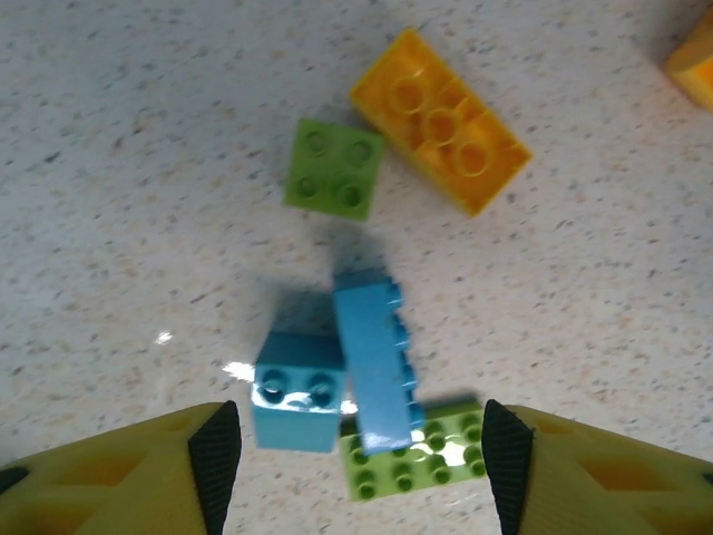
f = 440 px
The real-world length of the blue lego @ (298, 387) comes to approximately 45 millimetres.
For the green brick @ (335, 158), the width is 30 millimetres.
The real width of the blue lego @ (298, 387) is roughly 31 millimetres.
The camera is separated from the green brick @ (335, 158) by 155 millimetres.
